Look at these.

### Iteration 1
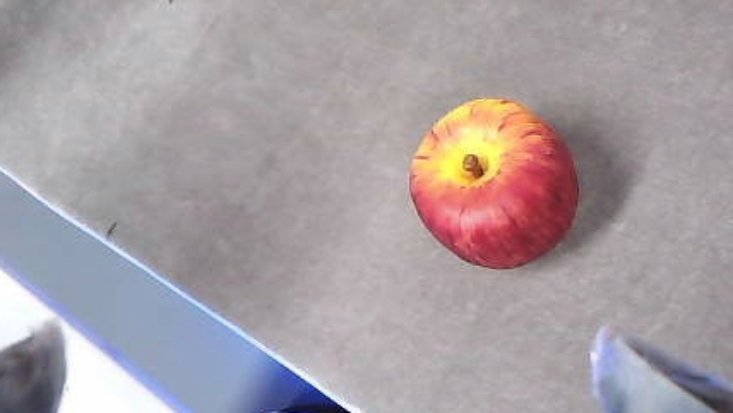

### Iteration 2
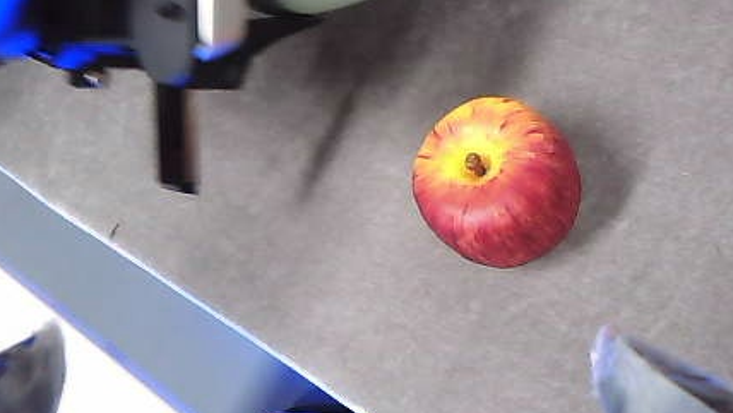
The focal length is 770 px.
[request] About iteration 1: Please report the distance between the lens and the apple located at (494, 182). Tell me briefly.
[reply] Looking through the camera, the apple located at (494, 182) is about 0.314 m away.
